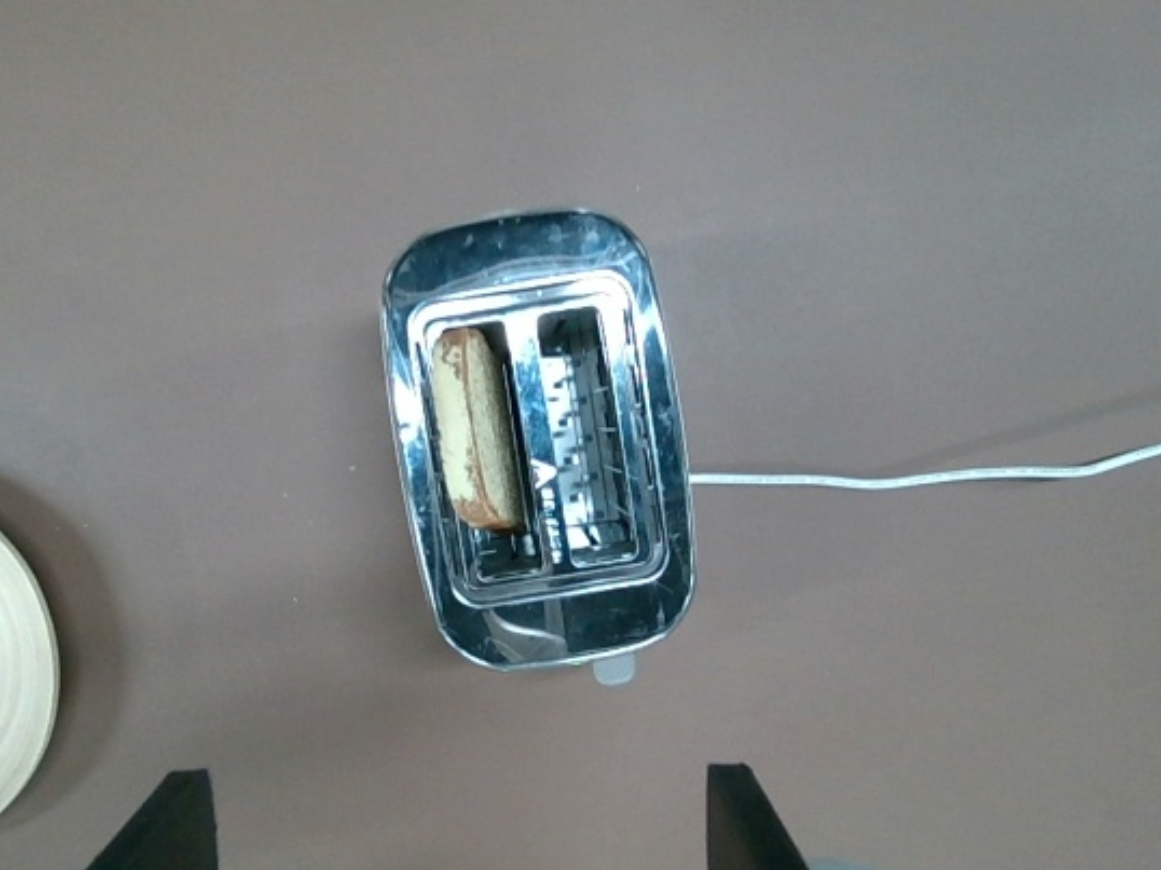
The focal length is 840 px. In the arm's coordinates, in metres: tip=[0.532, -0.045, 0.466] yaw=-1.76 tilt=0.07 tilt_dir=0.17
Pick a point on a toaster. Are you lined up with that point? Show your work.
Toaster: at (663, 478)
Going straight down, the gripper lands at: (505, 554)
Offset right in the picture: about 0.087 m
Offset up in the picture: about 0.042 m
Picture right, in the arm's axes = (cos(yaw), sin(yaw)) = (cos(-1.76), sin(-1.76)) = (-0.188, -0.982)
Picture up, in the arm's axes = (-sin(yaw), cos(yaw)) = (0.982, -0.188)
Move = offset right * picture right + offset up * picture up = 0.087 * (-0.188, -0.982) + 0.042 * (0.982, -0.188) = (0.025, -0.093) m
New position = tip + move = (0.532, -0.045) + (0.025, -0.093) = (0.557, -0.138) m
Length of the move = sqrt(0.025^2 + (-0.093)^2) = 0.096 m
Lined up (within 0.02 m)? 0.096 >= 0.02, so no
